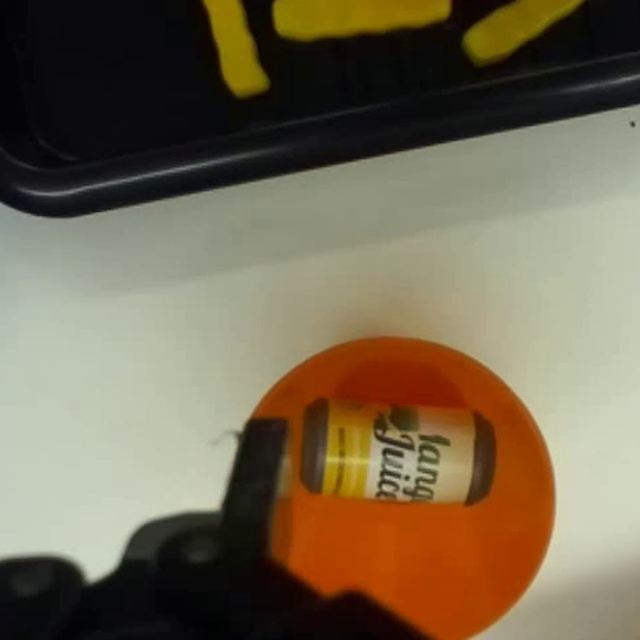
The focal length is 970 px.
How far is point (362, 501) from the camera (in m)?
0.254
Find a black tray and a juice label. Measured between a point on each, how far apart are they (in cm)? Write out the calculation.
Black tray: at (47, 24), depth ~ 30.1 cm
Juice label: at (400, 448), depth ~ 24.9 cm
Difference across the image ~ 16.5 cm
Depth difference = 30.1 - 24.9 = 5.2 cm
Straight-line distance = sqrt(difference across the image**2 + depth difference**2) = sqrt(16.5**2 + 5.2**2) = 17.3 cm
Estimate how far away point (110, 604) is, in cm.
11.3
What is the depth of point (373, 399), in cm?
26.4
